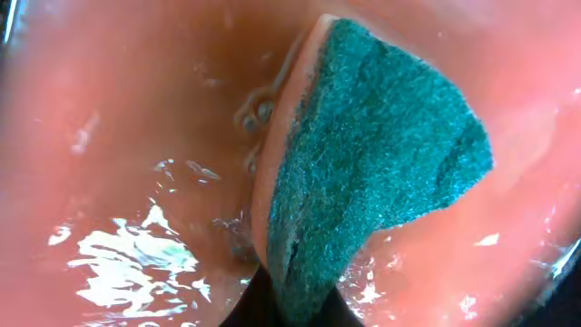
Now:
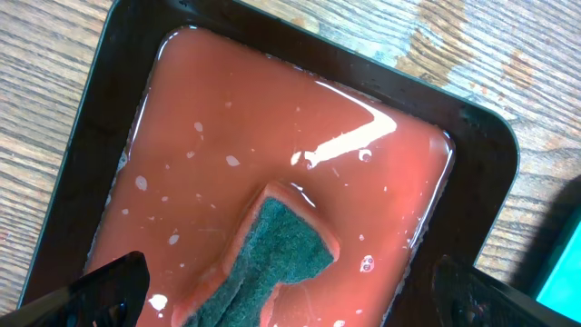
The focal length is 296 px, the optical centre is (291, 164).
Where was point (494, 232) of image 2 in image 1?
out of view
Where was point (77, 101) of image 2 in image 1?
out of view
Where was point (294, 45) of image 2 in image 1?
out of view
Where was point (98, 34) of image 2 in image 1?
out of view
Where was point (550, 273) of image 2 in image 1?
out of view
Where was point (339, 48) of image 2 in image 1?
out of view
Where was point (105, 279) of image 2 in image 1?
on the gripper
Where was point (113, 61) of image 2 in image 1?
out of view
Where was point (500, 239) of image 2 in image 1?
out of view
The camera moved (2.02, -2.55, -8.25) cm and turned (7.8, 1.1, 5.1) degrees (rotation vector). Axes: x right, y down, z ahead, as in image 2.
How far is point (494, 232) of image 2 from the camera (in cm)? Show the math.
In image 1: out of view, so can't triangulate
Estimated depth ≈ 18.3 cm
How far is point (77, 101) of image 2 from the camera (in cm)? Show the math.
In image 1: out of view, so can't triangulate
Estimated depth ≈ 15.6 cm
